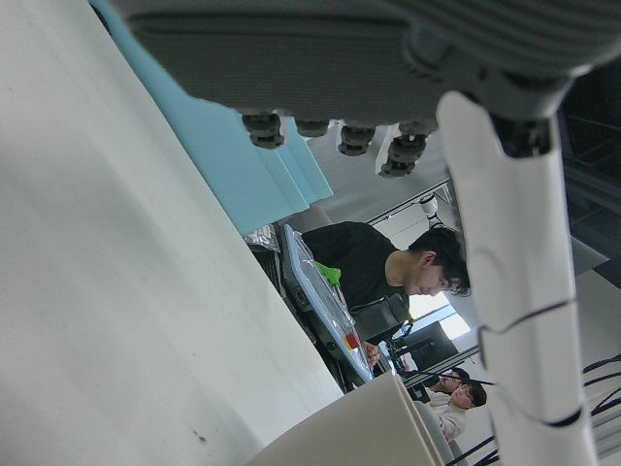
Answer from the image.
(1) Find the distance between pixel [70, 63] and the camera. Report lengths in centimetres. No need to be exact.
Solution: The camera is 32 centimetres from pixel [70, 63].
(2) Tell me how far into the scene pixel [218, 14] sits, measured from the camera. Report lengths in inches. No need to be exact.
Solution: It's 3 inches away.
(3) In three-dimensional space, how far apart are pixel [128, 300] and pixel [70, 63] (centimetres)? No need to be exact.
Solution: I get 19 centimetres.
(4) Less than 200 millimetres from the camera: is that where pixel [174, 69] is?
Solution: yes
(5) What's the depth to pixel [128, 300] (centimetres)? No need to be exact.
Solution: Roughly 24 centimetres from the viewpoint.
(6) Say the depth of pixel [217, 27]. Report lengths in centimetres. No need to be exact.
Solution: That's 7 centimetres.
